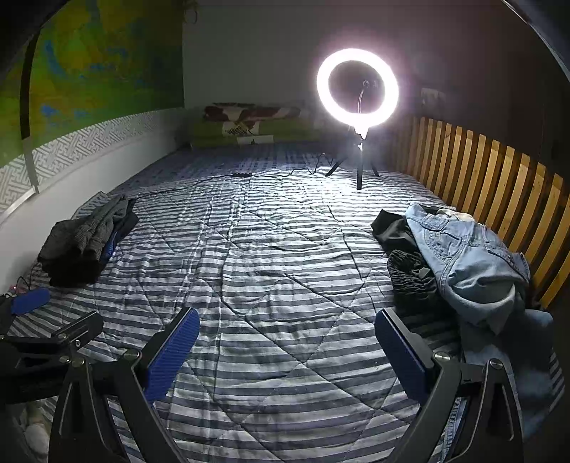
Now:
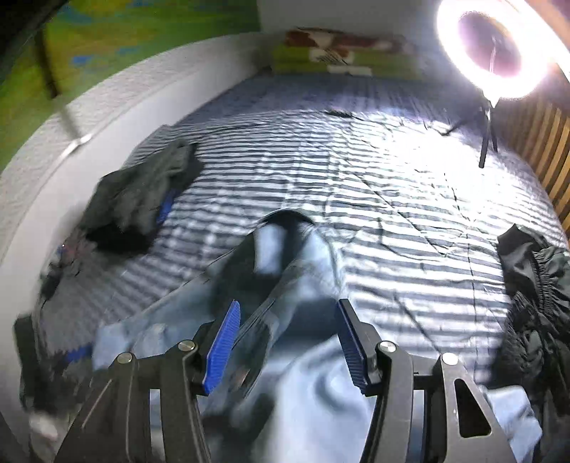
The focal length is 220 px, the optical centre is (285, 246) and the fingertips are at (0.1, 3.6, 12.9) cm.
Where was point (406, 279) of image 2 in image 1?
[293, 262]
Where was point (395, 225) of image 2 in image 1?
[281, 235]
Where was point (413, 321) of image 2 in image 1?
[303, 285]
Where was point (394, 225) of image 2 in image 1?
[280, 235]
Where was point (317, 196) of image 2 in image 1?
[223, 228]
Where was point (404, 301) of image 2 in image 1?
[293, 275]
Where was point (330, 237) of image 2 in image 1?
[233, 249]
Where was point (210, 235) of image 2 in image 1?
[146, 261]
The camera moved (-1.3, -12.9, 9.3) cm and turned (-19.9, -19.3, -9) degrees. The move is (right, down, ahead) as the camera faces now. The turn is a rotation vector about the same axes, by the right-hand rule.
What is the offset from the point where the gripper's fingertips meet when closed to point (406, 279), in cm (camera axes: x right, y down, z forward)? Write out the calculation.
In image 1: (293, 262)
Lens distortion: large, but it mostly cancels out here
Without the rotation = (293, 262) rotated by (19.9, 19.3, 9) degrees = (377, 189)
Shift in y = 189 - 279 = -90 px
Pixels from centre = 189 - 246 = -57 px
Depth = (focal length × move down - pixels from centre × move ahead) / shift = (220 × (-12.9) - (-57) × 9.3) / (-90) = (-2838 - (-530.1)) / (-90) = -2307.9 / (-90) = 25.6 cm
Right of the camera ≈ 15.9 cm
Down from the camera ≈ 4.3 cm
Offset = (right, down, depth) - fingertips = (15.9, 4.3, 25.6) - (0.1, 3.6, 12.9) = (15.8, 0.7, 12.7) cm
Would closing now pinch that exact spot? no
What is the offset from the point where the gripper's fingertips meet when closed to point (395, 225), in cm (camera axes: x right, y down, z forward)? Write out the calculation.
In image 1: (281, 235)
Lens distortion: small
Without the rotation = (281, 235) rotated by (19.9, 19.3, 9) degrees = (370, 156)
Shift in y = 156 - 225 = -69 px
Pixels from centre = 156 - 246 = -90 px
Depth = (focal length × move down - pixels from centre × move ahead) / shift = (220 × (-12.9) - (-90) × 9.3) / (-69) = (-2838 - (-837)) / (-69) = -2001 / (-69) = 29.0 cm
Right of the camera ≈ 16.0 cm
Down from the camera ≈ -3.0 cm
Offset = (right, down, depth) - fingertips = (16.0, -3.0, 29.0) - (0.1, 3.6, 12.9) = (15.9, -6.6, 16.1) cm
Would closing now pinch that exact spot? no
